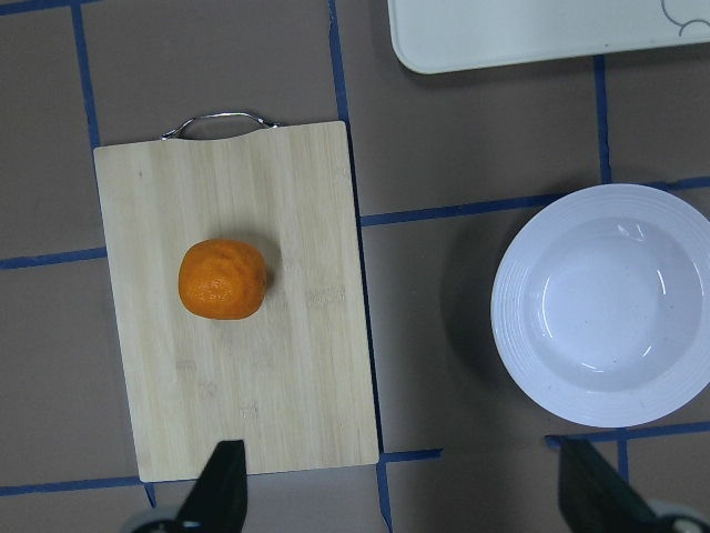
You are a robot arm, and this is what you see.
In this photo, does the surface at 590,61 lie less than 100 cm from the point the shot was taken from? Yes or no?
yes
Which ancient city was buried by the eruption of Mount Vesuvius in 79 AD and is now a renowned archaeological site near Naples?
The ancient city was Pompeii.
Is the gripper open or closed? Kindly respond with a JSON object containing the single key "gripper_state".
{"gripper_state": "open"}
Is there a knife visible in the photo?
No, there is no knife visible in the photo.
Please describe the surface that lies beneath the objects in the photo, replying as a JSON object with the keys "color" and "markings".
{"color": "grey-brown", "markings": "blue lines forming a grid-like pattern"}
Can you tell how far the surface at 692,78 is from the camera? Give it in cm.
About 47.2 cm.
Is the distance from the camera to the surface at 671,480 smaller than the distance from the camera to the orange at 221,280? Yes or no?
no
